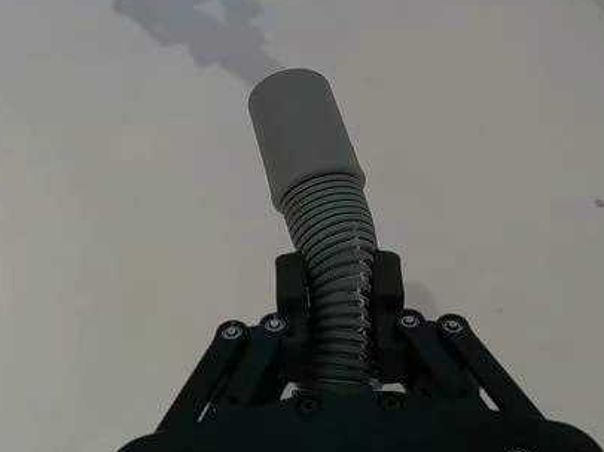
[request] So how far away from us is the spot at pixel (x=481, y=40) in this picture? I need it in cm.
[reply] 41.3 cm
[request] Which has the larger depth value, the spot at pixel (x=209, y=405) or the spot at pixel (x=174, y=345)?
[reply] the spot at pixel (x=174, y=345)
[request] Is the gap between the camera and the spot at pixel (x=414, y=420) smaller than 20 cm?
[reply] yes
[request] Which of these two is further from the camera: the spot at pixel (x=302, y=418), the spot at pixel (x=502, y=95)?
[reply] the spot at pixel (x=502, y=95)
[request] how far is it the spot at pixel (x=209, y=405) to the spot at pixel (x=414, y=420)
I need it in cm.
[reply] 4.9 cm
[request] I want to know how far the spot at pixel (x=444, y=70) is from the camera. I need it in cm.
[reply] 38.6 cm
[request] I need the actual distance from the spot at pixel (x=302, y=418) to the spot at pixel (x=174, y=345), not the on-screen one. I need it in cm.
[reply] 13.0 cm
